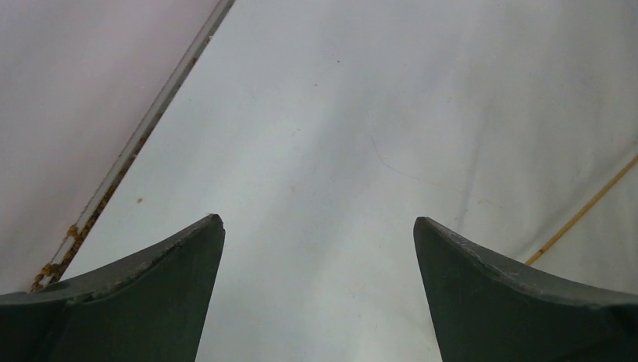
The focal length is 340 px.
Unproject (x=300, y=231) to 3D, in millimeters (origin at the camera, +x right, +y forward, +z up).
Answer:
(-20, 350, -53)

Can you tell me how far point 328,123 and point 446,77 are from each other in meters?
0.160

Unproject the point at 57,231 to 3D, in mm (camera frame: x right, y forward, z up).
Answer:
(-288, 367, -56)

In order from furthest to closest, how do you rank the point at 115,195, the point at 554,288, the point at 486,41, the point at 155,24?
the point at 486,41 > the point at 155,24 > the point at 115,195 > the point at 554,288

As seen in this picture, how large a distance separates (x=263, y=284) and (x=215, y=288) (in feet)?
0.154

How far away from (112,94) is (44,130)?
0.078m

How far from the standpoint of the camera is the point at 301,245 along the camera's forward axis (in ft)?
1.134

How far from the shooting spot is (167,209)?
350mm

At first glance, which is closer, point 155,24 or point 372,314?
point 372,314

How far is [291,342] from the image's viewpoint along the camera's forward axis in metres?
0.320

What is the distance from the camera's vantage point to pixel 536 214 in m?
0.366

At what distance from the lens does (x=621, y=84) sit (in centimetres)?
41.8

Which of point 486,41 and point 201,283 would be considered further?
point 486,41

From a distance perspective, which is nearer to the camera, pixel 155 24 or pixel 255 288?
pixel 255 288

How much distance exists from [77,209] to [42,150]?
0.093 metres

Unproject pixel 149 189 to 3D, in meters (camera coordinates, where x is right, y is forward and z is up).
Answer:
(-0.180, 0.356, -0.009)

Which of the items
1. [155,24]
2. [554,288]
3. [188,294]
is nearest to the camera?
[554,288]

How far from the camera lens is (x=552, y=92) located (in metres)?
0.411

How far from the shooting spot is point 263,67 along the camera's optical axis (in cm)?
40.3

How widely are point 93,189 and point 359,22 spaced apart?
382 millimetres

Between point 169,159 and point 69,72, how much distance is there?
0.384 ft

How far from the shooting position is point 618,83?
1.374 feet

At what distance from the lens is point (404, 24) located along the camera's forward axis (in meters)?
0.430
